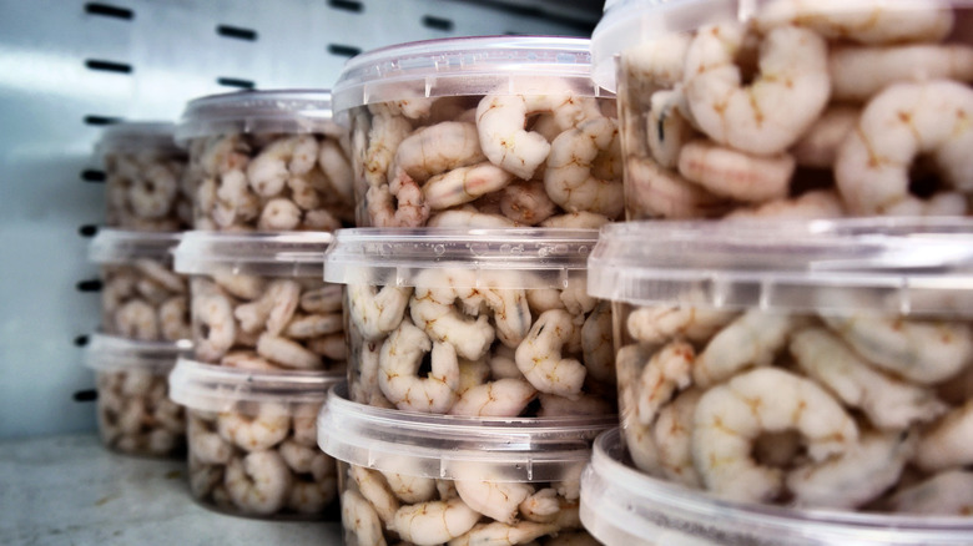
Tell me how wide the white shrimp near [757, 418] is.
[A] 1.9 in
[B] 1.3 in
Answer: [A] 1.9 in
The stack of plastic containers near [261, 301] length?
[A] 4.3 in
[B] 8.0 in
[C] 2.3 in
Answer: [B] 8.0 in
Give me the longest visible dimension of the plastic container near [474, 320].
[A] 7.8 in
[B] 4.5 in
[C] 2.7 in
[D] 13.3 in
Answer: [B] 4.5 in
